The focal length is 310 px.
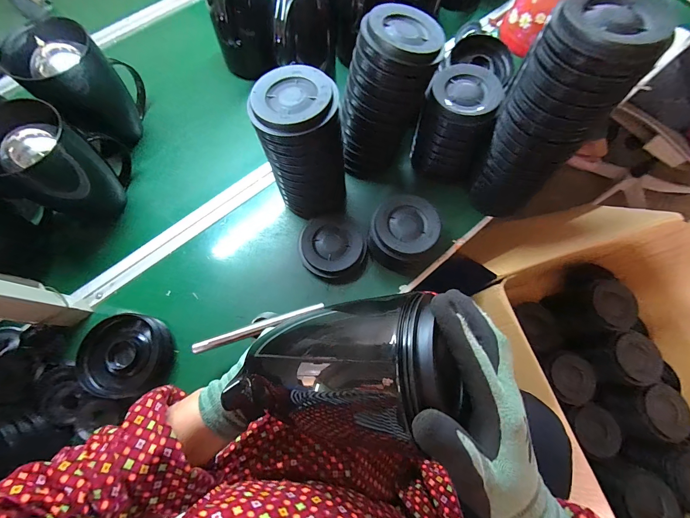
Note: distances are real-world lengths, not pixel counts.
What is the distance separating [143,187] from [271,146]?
33.7cm

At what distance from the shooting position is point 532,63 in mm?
386

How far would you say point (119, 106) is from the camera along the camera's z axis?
0.550m

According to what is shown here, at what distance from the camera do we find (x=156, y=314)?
0.533 meters

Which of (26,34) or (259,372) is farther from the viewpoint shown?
(26,34)

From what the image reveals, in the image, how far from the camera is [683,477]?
2.204ft

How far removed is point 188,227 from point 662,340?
1138 millimetres

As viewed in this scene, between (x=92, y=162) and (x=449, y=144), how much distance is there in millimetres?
628

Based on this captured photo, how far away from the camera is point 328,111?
0.404 m

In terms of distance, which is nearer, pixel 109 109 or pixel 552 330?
pixel 109 109

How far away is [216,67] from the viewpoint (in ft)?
2.249

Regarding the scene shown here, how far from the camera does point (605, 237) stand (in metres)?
0.686

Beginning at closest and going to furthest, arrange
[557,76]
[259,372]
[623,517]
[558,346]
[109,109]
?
[259,372] < [557,76] < [109,109] < [623,517] < [558,346]

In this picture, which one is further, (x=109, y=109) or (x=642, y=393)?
(x=642, y=393)

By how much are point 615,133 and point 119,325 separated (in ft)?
5.939

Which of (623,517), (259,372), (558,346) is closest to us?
(259,372)

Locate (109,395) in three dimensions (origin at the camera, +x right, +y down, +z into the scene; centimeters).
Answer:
(-35.1, 20.3, 45.5)

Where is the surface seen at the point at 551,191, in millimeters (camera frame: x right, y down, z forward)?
(993, -324, 1475)

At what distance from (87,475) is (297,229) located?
1.395 feet

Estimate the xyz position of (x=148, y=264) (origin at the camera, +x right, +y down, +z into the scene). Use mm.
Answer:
(-359, 9, 558)

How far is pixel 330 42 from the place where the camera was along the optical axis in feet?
2.019

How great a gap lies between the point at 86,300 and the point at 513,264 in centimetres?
79.0

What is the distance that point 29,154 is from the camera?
0.440 meters
